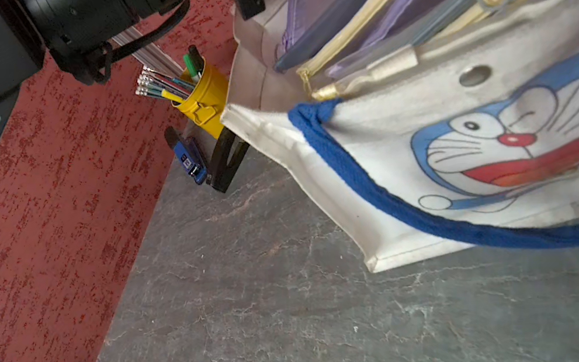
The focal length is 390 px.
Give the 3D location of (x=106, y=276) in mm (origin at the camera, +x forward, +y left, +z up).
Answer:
(786, 402, -193)

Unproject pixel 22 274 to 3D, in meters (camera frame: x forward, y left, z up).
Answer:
(0.663, 0.514, -0.164)

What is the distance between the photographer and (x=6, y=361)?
62.6cm

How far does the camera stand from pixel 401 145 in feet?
0.929

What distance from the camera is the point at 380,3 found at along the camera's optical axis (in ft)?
0.877

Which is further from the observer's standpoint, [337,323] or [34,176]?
[34,176]

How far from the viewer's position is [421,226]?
271 mm

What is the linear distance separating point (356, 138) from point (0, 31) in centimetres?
19.9

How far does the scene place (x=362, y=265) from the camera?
1.430 feet

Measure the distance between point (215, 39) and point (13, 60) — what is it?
0.659 m

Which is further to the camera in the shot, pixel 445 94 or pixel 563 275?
pixel 563 275

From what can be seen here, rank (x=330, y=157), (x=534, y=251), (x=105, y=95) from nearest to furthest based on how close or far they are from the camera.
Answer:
(x=330, y=157) → (x=534, y=251) → (x=105, y=95)

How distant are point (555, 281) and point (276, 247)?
295 mm

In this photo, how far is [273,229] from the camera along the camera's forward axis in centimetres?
54.8

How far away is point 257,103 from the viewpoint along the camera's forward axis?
1.010 feet

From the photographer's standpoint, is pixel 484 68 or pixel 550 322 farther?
pixel 550 322

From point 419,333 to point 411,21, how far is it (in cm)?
23.9

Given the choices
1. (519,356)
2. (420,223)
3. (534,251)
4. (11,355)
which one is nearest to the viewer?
(420,223)

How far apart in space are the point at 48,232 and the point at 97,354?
270 millimetres

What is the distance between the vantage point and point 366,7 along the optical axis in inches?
10.80

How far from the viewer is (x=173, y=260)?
2.216ft

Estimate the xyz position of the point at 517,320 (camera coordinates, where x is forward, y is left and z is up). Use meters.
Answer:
(0.330, -0.171, -0.103)

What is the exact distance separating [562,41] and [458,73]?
0.127 feet
